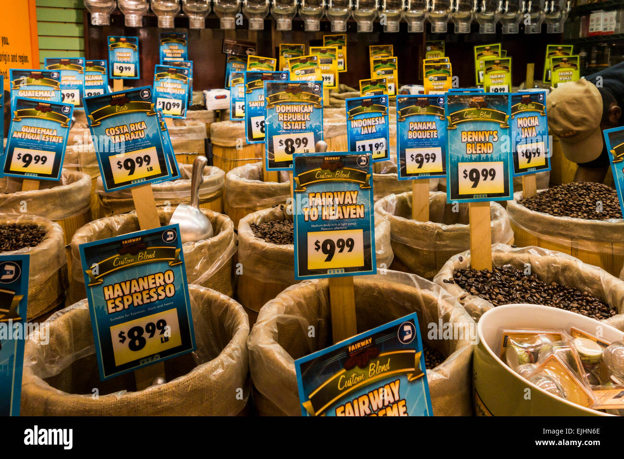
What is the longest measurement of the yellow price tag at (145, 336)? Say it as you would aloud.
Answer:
thirteen centimetres
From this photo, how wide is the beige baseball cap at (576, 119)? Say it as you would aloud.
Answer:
sixteen centimetres
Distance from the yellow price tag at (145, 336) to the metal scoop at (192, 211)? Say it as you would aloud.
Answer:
fifty-nine centimetres
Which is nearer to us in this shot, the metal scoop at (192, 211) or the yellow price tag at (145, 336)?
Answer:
the yellow price tag
